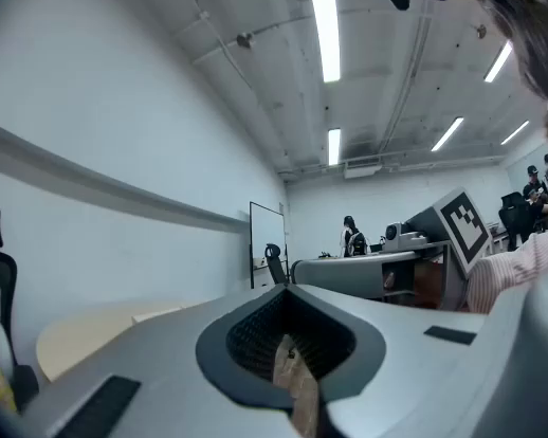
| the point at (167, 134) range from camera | 3.4 ft. |
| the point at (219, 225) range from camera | 5.9 ft. |
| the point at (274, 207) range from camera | 10.5 ft. |
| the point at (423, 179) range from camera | 10.6 ft. |
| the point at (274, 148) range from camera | 9.7 ft. |
